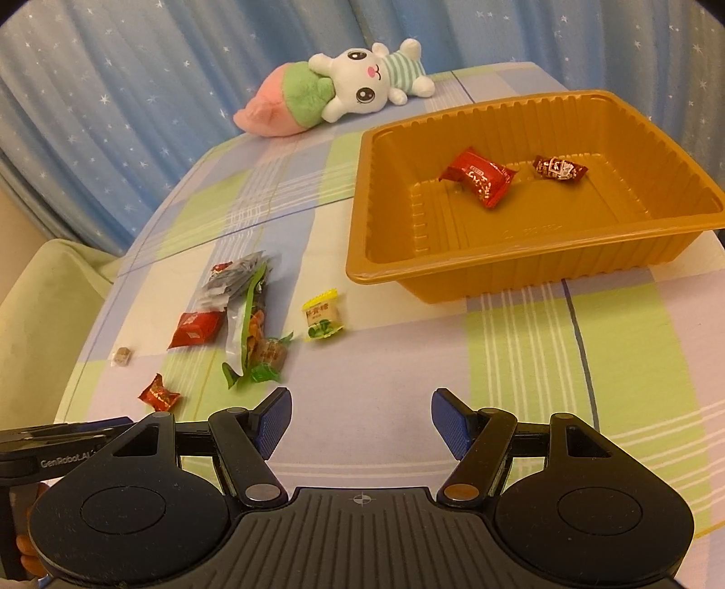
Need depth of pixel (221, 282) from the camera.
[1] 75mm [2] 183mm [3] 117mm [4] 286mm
[4]
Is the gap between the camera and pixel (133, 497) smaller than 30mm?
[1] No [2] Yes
[1]
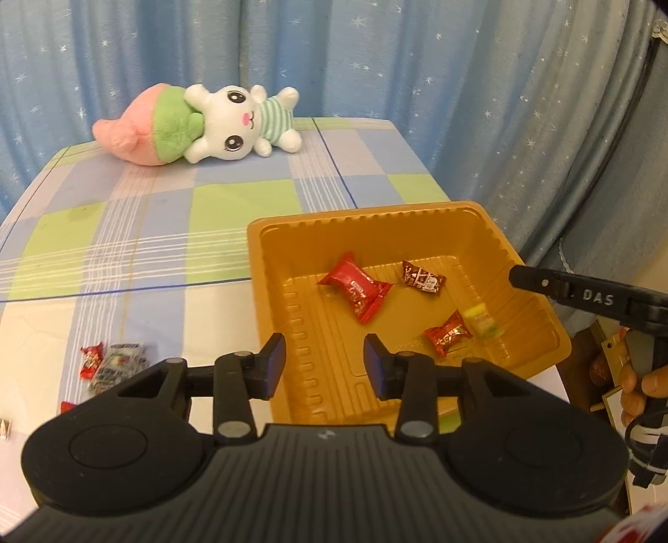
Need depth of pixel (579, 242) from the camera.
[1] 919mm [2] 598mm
[1]
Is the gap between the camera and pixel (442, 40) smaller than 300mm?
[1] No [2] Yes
[1]
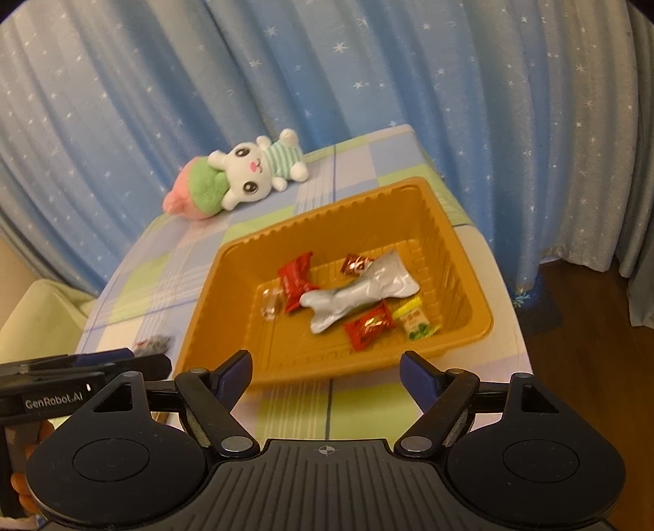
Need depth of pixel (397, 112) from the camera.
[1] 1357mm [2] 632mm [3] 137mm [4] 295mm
[2]
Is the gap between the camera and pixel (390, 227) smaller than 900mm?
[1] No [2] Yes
[2]
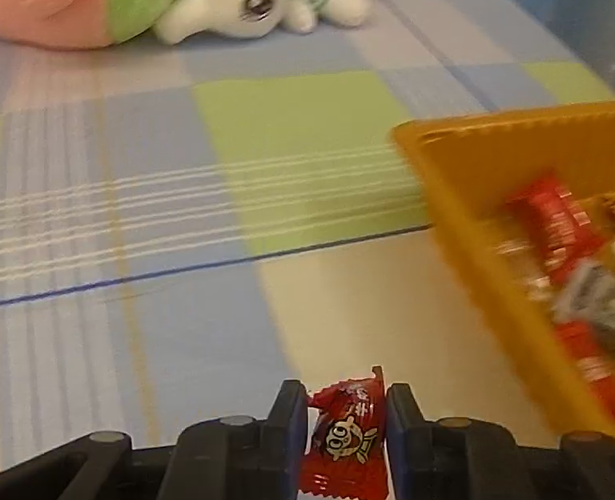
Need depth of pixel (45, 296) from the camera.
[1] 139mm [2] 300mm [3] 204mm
[2]
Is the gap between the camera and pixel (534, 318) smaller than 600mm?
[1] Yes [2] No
[1]
